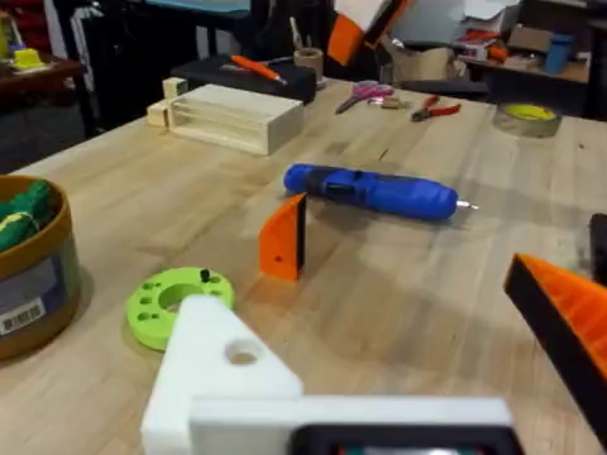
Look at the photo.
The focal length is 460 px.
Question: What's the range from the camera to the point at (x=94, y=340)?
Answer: Approx. 36.9cm

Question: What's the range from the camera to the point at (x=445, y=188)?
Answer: Approx. 51.4cm

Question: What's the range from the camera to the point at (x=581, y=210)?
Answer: Approx. 57.3cm

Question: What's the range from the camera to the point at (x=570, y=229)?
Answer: Approx. 53.5cm

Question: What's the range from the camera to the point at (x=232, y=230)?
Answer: Approx. 51.0cm

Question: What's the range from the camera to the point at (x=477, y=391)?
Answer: Approx. 33.8cm

